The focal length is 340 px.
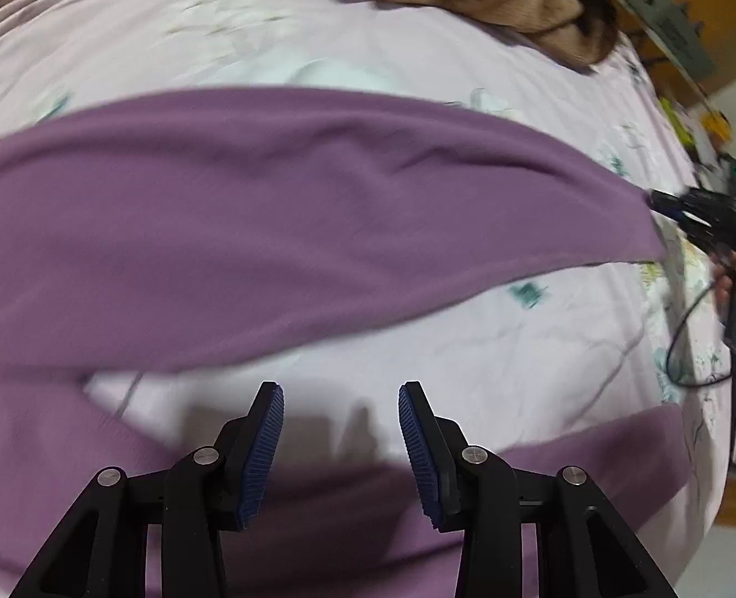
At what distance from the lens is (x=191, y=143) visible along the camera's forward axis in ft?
0.565

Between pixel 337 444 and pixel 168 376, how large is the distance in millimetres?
93

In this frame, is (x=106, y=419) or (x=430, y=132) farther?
(x=430, y=132)

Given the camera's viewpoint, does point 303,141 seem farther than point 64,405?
Yes

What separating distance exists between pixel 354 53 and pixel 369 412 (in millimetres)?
263

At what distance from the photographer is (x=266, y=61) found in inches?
7.83

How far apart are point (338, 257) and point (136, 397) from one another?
0.132 metres

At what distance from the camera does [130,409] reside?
0.441ft

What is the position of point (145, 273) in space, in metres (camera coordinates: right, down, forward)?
(-0.117, -0.013, 0.151)

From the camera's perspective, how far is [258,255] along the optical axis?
0.558 feet

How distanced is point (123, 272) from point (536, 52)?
1.663ft

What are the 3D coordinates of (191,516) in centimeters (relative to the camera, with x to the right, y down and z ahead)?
(-3.5, 4.5, 5.1)

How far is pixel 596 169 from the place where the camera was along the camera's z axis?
286mm

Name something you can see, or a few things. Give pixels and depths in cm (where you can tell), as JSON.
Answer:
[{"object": "purple garment", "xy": [247, 233], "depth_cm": 17.1}, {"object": "black cable", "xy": [670, 353]}]

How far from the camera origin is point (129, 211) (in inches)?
6.02

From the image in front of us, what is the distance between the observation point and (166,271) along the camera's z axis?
15.5 centimetres

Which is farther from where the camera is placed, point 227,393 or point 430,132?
point 430,132

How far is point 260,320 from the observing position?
163 mm
